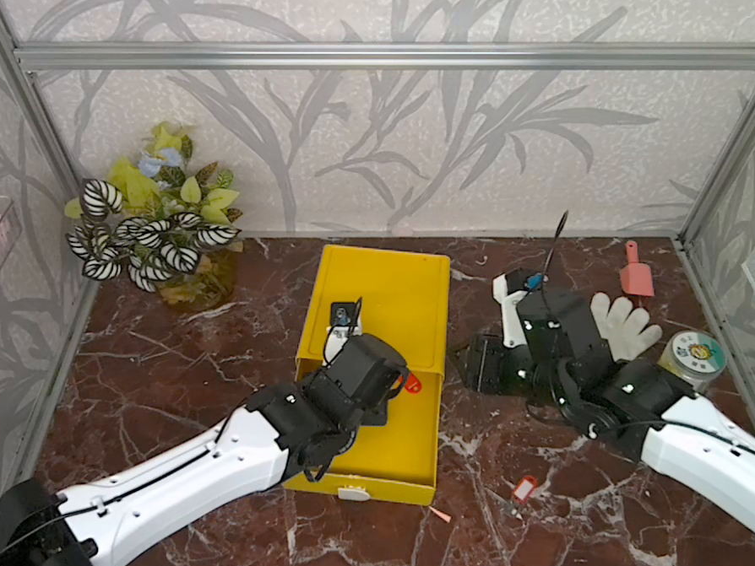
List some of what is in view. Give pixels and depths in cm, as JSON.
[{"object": "pink plastic scoop", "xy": [638, 281], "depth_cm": 113.2}]
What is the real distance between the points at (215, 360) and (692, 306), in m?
0.86
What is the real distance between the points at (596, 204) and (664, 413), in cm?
77.7
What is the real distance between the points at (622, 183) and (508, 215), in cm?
22.0
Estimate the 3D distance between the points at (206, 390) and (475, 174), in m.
0.62
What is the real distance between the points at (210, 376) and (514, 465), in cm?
50.5
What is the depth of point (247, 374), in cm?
103.1
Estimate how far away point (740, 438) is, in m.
0.50
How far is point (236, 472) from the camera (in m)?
0.52
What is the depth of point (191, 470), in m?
0.50
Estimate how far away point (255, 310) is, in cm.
112.0
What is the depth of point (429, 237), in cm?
123.9
